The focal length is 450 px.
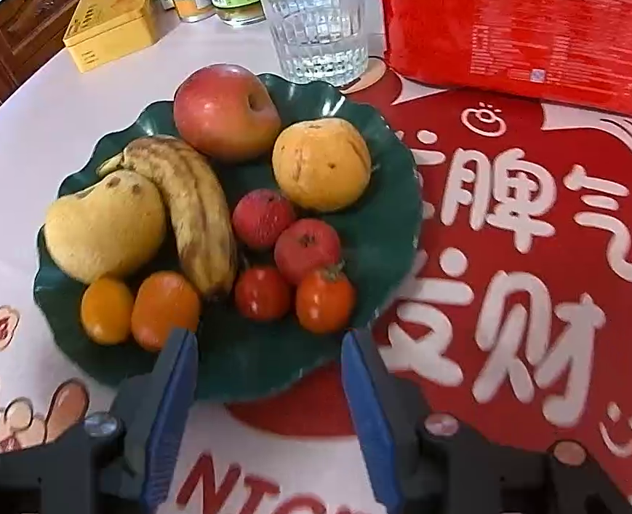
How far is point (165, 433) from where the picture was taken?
0.085 metres

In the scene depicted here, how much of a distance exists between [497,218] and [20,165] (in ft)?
1.350

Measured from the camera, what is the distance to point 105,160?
0.981 feet

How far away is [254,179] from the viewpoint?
281mm

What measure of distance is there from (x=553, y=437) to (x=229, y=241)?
0.633ft

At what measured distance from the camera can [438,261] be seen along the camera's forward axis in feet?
0.800

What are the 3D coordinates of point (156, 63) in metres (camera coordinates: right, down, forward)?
(-0.164, -0.202, 0.412)

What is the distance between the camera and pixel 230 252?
0.736 feet

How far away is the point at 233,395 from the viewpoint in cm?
18.9

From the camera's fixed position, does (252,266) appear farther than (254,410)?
Yes

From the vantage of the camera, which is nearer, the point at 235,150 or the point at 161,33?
the point at 235,150

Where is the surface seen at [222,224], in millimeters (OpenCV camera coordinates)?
(-49, -17, 229)

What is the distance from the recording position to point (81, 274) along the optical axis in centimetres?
22.1

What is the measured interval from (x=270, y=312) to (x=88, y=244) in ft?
0.338

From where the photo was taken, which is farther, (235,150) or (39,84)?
(39,84)

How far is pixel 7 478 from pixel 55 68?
1.848ft

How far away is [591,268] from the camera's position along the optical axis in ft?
0.737

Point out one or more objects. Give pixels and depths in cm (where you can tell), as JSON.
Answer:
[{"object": "yellow pear", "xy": [104, 229], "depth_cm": 21.4}, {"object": "ribbed glass", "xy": [318, 22]}, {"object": "spotted banana", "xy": [195, 211], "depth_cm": 23.1}, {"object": "red apple", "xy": [224, 113], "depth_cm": 25.3}, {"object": "dark green scalloped plate", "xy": [398, 175], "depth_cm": 24.9}, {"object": "yellow-orange fruit", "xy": [322, 164], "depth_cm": 22.6}]
